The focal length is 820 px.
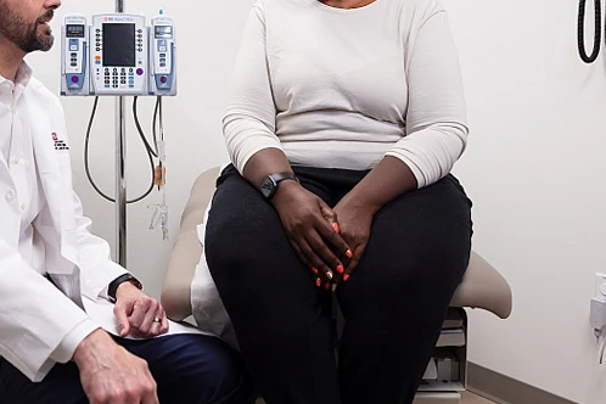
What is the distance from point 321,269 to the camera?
1.45 metres

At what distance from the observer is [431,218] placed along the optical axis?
4.93ft

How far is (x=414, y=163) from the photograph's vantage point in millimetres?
1550

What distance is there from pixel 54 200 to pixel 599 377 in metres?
1.57

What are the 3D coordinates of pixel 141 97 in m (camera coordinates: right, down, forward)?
(-0.55, -0.35, 2.74)

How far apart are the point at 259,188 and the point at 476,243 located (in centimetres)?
130

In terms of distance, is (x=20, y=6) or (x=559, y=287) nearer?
(x=20, y=6)

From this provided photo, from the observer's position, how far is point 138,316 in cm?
143

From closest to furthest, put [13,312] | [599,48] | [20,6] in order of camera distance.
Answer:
[13,312]
[20,6]
[599,48]

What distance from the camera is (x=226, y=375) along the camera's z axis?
139cm

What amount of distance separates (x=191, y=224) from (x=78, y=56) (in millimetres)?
561

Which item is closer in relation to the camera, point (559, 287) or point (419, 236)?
point (419, 236)

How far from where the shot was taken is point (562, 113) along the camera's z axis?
7.58 feet

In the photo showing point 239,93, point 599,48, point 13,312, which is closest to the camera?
point 13,312

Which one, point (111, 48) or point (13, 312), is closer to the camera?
point (13, 312)

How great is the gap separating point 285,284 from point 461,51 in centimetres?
144

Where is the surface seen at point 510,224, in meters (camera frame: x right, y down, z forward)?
(0.63, 0.07, 2.52)

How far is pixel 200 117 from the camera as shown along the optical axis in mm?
2841

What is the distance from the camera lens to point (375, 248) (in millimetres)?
1476

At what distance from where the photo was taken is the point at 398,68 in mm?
1664

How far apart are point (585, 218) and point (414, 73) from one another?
34.6 inches

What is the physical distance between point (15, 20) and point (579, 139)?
1.54 metres

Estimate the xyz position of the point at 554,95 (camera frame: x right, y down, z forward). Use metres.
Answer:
(0.71, -0.30, 2.33)
